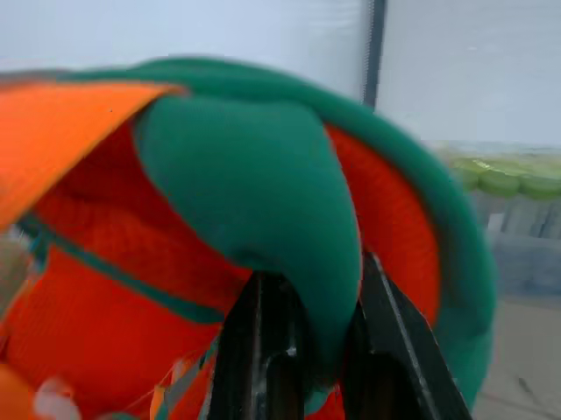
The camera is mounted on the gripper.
The Euclidean distance from the surface at (308, 143) to the surface at (271, 195) measures 1.3 centimetres.
The z-distance from the camera to the surface at (178, 179) is 6.5 centimetres.
The depth of the surface at (330, 363) is 6.9 centimetres.
Of the surface at (416, 262) and the surface at (271, 195), the one nearer the lens is the surface at (271, 195).
Out of the surface at (486, 286) and the surface at (202, 178), closest to the camera is the surface at (202, 178).
The picture puts the surface at (308, 143) at a depth of 6.5 centimetres.
Between the surface at (330, 363) and the surface at (486, 286), the distance is 5.0 centimetres.
